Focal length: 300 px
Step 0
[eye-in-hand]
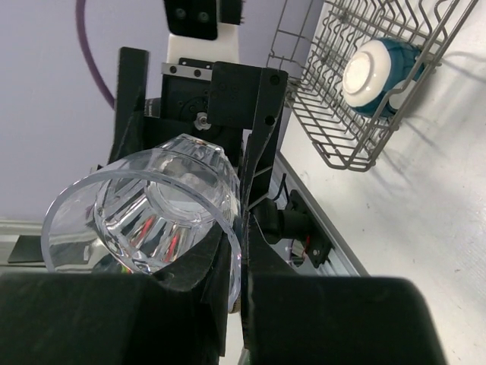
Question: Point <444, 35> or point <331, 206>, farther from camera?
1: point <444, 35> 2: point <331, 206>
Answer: 2: point <331, 206>

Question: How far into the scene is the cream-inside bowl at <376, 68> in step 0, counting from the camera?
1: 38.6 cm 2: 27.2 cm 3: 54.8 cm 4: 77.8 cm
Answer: 1: 38.6 cm

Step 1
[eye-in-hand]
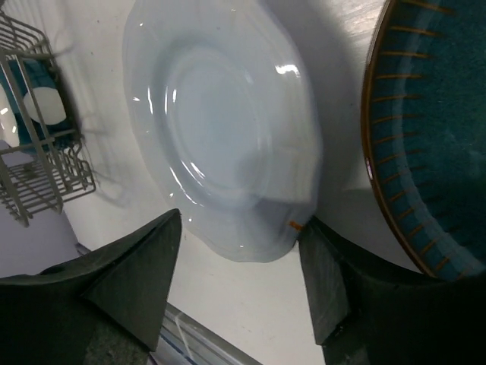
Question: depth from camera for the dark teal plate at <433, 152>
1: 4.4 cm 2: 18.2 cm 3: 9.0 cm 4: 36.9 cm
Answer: 3: 9.0 cm

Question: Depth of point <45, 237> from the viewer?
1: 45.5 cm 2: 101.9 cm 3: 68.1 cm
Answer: 3: 68.1 cm

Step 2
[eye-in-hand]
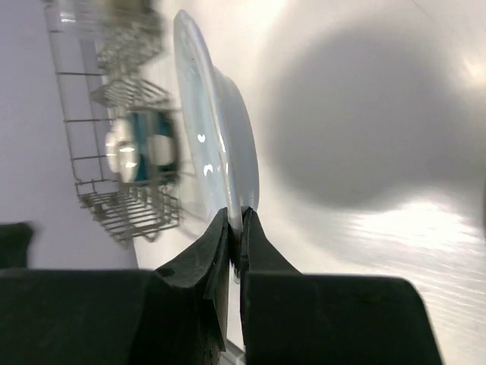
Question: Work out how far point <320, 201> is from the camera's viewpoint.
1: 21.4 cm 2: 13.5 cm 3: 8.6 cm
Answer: 1: 21.4 cm

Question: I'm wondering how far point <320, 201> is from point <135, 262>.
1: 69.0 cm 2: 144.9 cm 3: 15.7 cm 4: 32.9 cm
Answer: 1: 69.0 cm

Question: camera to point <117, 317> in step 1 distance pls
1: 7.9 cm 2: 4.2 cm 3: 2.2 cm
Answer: 1: 7.9 cm

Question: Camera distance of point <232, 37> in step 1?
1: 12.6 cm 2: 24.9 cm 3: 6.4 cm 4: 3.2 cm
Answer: 1: 12.6 cm

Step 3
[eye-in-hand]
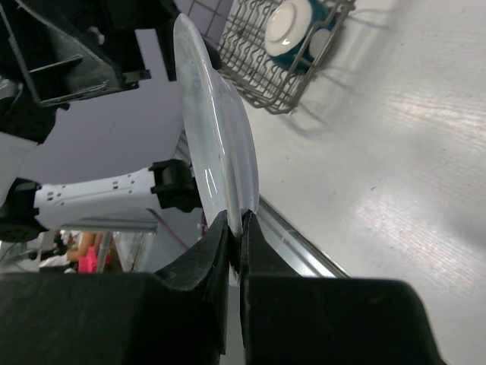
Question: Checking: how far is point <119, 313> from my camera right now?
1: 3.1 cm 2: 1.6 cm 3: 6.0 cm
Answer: 1: 3.1 cm

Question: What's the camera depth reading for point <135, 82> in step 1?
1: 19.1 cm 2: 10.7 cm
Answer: 1: 19.1 cm

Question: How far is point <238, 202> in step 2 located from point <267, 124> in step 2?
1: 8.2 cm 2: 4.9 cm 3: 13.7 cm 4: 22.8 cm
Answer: 3: 13.7 cm

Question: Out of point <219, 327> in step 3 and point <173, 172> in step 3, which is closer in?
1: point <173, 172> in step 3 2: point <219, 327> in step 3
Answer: 2: point <219, 327> in step 3

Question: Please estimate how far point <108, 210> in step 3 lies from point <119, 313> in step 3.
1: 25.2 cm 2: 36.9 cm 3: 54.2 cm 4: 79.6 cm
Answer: 3: 54.2 cm

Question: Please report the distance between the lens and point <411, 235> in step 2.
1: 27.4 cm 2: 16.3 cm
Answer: 2: 16.3 cm

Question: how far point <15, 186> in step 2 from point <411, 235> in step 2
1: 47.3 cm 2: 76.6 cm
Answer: 2: 76.6 cm

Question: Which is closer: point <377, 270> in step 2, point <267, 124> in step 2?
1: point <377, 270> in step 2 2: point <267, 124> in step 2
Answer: 1: point <377, 270> in step 2

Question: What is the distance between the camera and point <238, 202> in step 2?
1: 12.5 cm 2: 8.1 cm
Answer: 1: 12.5 cm

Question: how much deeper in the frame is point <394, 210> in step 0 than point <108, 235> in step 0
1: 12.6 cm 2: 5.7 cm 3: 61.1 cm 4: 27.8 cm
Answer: 4: 27.8 cm

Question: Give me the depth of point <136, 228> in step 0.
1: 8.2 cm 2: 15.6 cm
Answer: 2: 15.6 cm

